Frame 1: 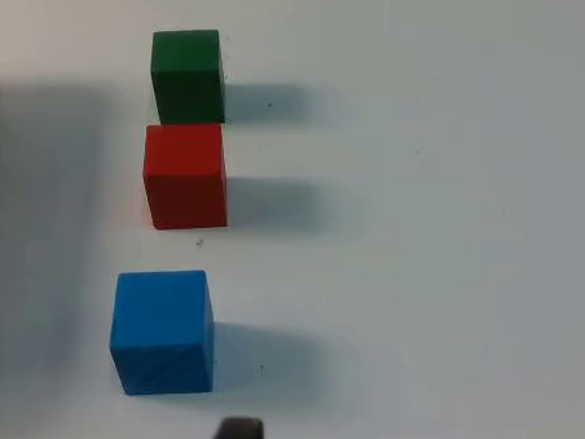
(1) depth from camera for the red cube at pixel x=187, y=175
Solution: 19.7 inches
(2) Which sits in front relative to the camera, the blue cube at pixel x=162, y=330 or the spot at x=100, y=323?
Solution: the blue cube at pixel x=162, y=330
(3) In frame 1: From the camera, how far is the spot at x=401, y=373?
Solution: 17.8 inches
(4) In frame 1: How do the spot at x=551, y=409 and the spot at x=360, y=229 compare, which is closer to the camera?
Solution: the spot at x=551, y=409
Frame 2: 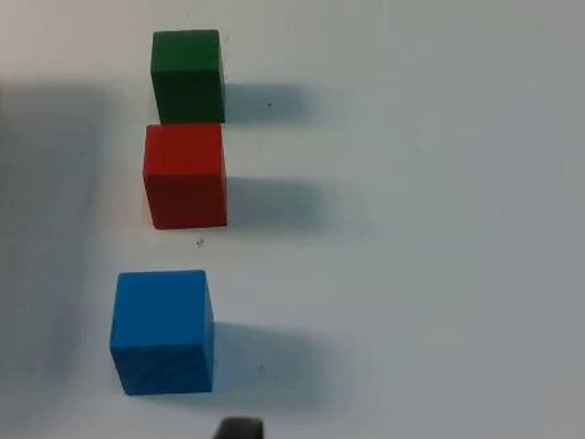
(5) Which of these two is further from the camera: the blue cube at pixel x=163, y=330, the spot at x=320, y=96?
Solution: the spot at x=320, y=96
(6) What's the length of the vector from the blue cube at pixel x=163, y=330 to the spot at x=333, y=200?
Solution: 7.3 inches
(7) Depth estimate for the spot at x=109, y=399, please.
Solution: 17.5 inches
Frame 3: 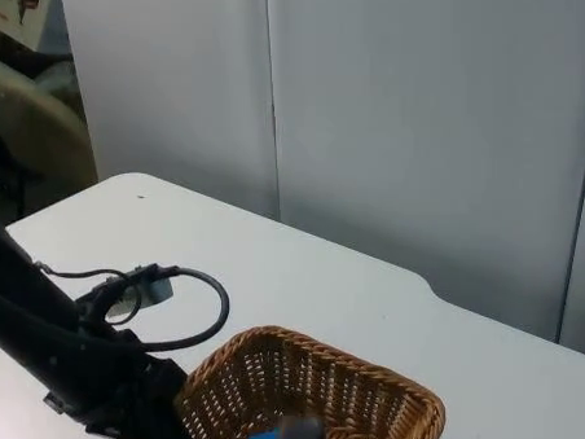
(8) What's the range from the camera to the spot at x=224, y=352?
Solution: 26.8 inches
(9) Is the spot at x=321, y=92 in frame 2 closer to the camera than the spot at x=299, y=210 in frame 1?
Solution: no
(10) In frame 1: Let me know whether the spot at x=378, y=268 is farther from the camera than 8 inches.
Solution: yes
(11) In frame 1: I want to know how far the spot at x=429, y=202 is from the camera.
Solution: 21.8 inches
